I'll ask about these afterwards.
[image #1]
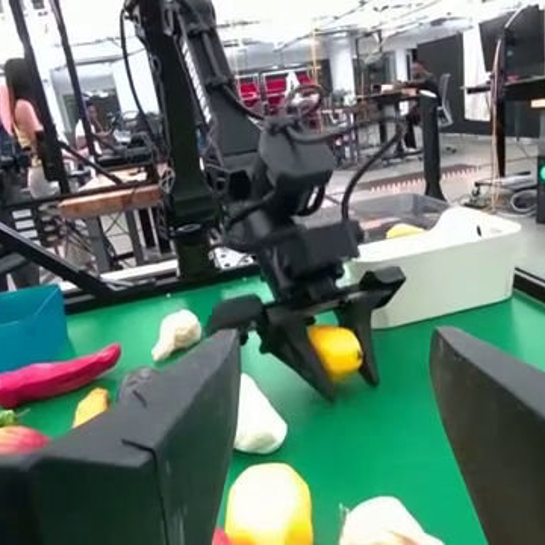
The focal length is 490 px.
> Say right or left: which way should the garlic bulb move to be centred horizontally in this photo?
Right
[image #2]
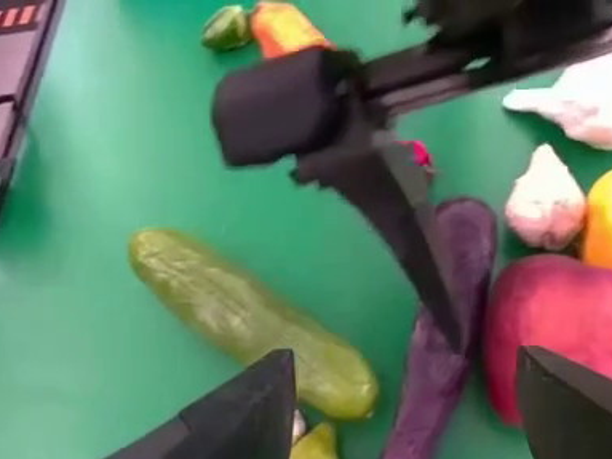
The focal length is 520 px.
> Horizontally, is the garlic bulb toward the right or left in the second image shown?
Right
